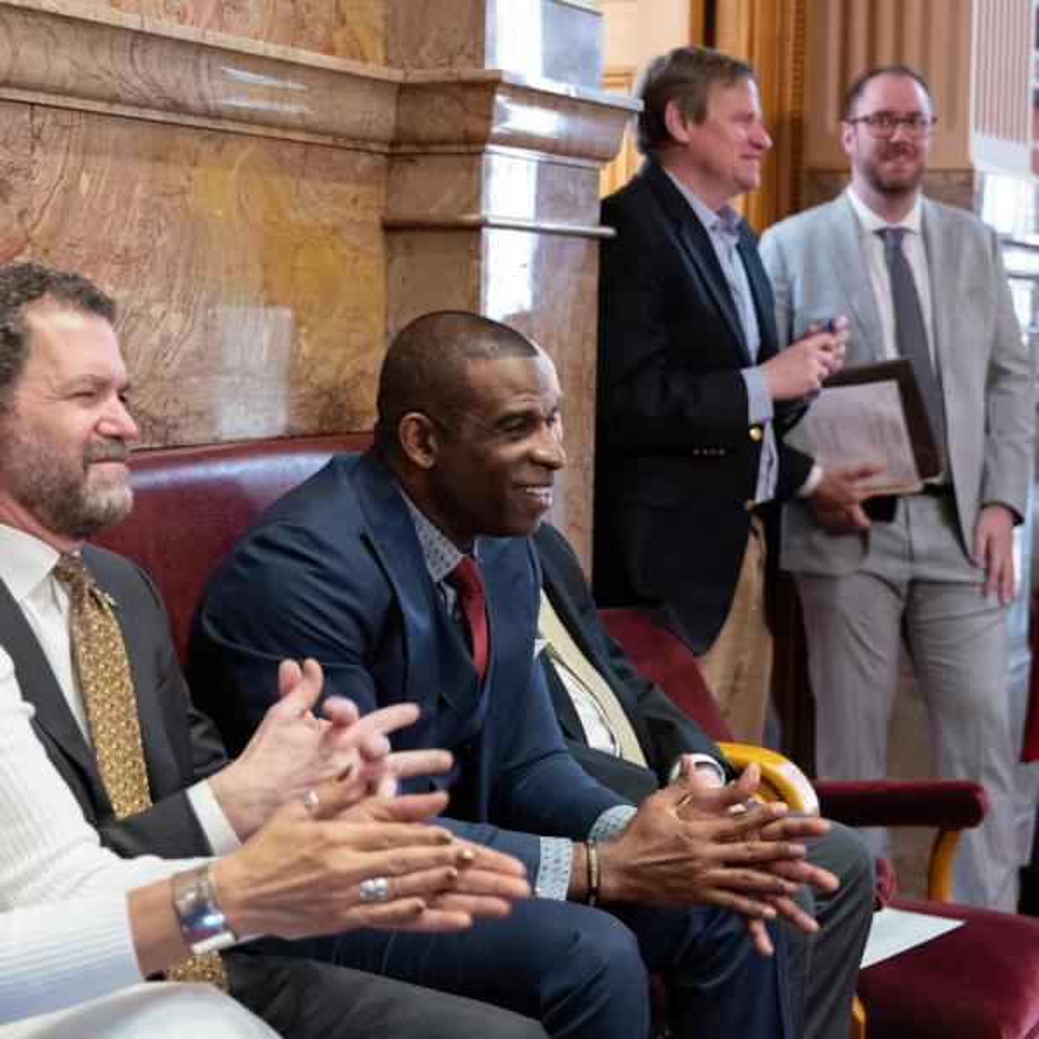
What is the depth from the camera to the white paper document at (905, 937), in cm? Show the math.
Opposite edges: (860, 966), (963, 922)
True size parallel to the image plane ≈ 18.3 cm
Size in the image = √((963 - 860)² + (966 - 922)²) = 112 px
Focal length ≈ 2090 px
Distance = focal length × true size / size in the image = 2090 × 18.3 / 112 = 341.5 cm
